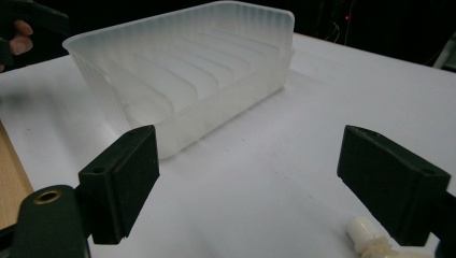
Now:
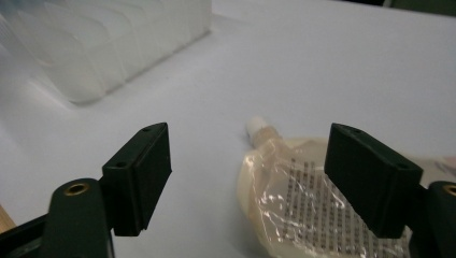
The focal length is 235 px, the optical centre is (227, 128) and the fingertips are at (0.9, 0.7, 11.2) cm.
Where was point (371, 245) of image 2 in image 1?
out of view
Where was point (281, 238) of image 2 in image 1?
out of view
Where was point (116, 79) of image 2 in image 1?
[193, 137]
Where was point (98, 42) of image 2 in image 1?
[187, 104]
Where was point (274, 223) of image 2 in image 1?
out of view
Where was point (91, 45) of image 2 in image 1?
[181, 107]
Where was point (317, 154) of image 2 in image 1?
out of view
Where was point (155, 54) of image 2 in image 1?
[232, 112]
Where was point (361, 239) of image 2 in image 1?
out of view
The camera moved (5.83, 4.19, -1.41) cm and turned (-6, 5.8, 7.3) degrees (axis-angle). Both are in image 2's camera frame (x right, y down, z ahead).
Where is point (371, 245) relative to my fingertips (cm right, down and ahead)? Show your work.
In image 1: out of view, so can't triangulate
Estimated depth ≈ 12.6 cm
Right of the camera = (x − centre x) × depth ÷ focal length = (371 − 227) × 12.6 ÷ 235 = 7.7 cm
Down from the camera = (y − centre y) × depth ÷ focal length = (245 − 128) × 12.6 ÷ 235 = 6.3 cm
Offset = (right, down, depth) − fingertips = (7.7, 6.3, 12.6) − (0.9, 0.7, 11.2) = (6.8, 5.6, 1.4) cm
Between the fingers? no
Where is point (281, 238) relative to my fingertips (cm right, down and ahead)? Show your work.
In image 1: out of view, so can't triangulate
Estimated depth ≈ 13.2 cm
Right of the camera = (x − centre x) × depth ÷ focal length = (281 − 227) × 13.2 ÷ 235 = 3.0 cm
Down from the camera = (y − centre y) × depth ÷ focal length = (238 − 128) × 13.2 ÷ 235 = 6.2 cm
Offset = (right, down, depth) − fingertips = (3.0, 6.2, 13.2) − (0.9, 0.7, 11.2) = (2.1, 5.5, 2.0) cm
Between the fingers? no
